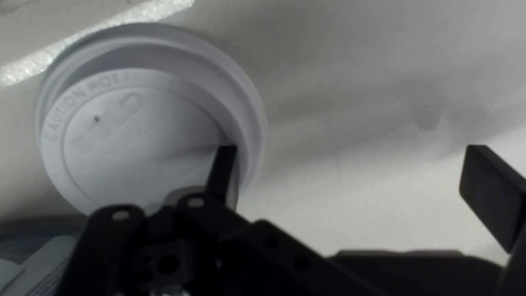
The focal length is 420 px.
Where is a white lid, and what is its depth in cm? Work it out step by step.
Pixel: (148, 97)
Edges: (40, 146), (252, 85)
Size in pixels = sqrt((252 - 40)**2 + (146 - 85)**2) = 221 px
Real size ~ 8.3 cm
Depth = focal length * real size / size in pixels = 420 * 8.3 / 221 = 15.8 cm
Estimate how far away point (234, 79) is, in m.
0.154
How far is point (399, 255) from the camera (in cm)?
9.6
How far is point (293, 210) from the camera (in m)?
0.194
